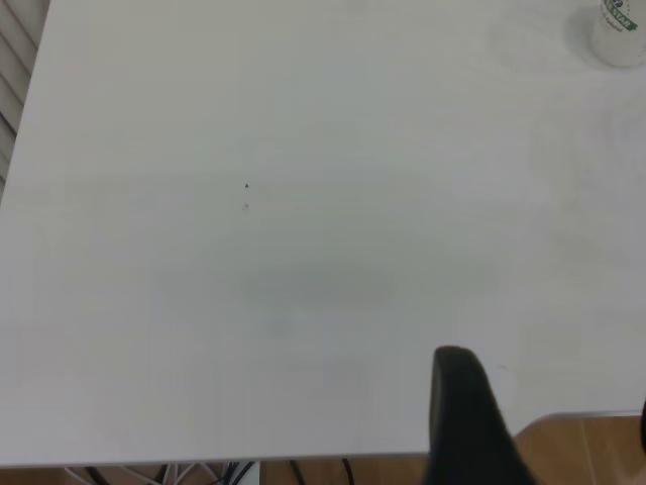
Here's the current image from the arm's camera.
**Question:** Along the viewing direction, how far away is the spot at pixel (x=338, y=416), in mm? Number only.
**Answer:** 469

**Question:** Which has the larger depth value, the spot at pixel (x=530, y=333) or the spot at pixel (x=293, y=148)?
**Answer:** spot at pixel (x=293, y=148)

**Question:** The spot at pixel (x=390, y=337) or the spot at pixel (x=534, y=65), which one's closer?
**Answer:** spot at pixel (x=390, y=337)

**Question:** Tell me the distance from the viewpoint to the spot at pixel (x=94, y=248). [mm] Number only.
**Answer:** 538

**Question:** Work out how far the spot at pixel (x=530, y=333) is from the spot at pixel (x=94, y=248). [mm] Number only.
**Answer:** 372

